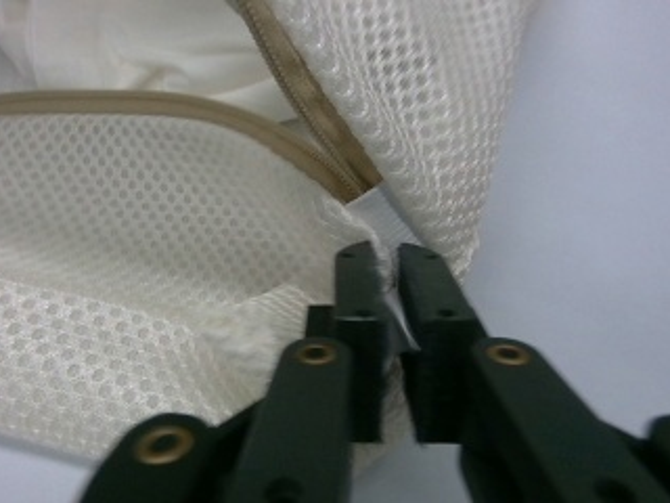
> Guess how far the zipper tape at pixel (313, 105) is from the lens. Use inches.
4.1 inches
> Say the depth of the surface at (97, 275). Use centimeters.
13.4 centimeters
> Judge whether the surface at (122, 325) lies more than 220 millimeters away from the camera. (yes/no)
No
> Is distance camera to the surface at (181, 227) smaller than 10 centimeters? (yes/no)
No
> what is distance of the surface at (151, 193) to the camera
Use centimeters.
13.9 centimeters
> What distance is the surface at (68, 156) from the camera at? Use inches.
5.7 inches
